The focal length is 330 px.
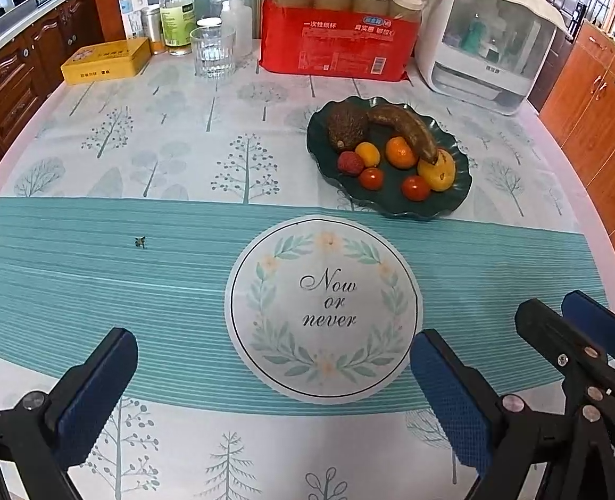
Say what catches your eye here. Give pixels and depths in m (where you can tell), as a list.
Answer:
- white dispenser box [490, 39]: 0.465 m
- yellow tin [107, 60]: 0.469 m
- dark green scalloped plate [453, 201]: 0.392 m
- glass [212, 52]

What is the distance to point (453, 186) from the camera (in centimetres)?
41.2

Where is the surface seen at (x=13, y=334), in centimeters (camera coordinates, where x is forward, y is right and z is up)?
(24.3, -32.0, -10.0)

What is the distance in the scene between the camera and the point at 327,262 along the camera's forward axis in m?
0.349

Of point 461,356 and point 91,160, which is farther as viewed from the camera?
point 91,160

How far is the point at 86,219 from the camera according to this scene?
1.094 ft

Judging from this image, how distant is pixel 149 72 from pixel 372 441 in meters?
0.693

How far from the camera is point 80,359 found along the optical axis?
0.252m

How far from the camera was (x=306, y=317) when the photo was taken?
31.3 centimetres

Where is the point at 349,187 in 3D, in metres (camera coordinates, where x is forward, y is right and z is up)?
(0.383, 0.050, 0.074)

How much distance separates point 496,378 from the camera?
299mm

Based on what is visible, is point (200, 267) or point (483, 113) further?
point (483, 113)

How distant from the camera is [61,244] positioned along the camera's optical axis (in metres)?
0.311

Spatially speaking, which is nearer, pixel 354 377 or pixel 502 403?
pixel 502 403

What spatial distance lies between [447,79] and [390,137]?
281 millimetres

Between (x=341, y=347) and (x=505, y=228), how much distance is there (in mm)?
303

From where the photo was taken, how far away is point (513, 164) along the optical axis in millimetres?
500

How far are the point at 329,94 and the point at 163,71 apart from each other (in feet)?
1.081
